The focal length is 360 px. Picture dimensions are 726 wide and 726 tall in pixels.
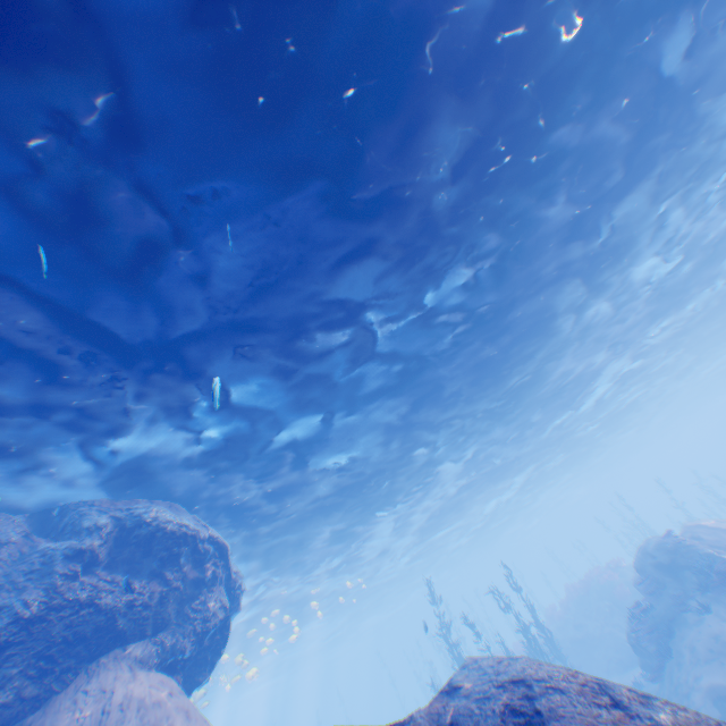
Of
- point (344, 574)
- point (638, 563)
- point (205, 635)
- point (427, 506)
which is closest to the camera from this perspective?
point (205, 635)

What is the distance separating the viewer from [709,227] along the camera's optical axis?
15.6 m

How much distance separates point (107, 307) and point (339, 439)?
9.19 metres

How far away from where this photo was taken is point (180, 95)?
529 cm

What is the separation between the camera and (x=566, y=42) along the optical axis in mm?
7281

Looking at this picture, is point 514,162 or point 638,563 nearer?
point 514,162

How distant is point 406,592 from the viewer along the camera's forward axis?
5334 cm

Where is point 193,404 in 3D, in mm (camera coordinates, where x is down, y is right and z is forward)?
(1087, -4453, 9531)

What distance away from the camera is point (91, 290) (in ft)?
21.5

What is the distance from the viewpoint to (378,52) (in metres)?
6.00

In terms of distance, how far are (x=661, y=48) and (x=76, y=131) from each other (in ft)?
39.5

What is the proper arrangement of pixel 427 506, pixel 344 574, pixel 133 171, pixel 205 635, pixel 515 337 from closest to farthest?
pixel 133 171 < pixel 205 635 < pixel 515 337 < pixel 427 506 < pixel 344 574

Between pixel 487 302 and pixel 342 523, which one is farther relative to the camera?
pixel 342 523

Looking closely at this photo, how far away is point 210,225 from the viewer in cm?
669

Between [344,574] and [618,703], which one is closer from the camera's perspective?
[618,703]

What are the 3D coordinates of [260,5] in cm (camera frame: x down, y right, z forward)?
(-495, -142, 502)

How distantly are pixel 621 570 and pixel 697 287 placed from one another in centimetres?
2161

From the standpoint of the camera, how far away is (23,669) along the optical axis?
275 inches

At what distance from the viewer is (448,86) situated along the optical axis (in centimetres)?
686

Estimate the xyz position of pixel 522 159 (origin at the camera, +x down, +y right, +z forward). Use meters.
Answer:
(-4.92, 3.85, 8.77)

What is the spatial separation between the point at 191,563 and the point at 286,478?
189 inches

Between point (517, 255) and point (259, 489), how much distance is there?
40.6ft

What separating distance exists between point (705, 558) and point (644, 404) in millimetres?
26238
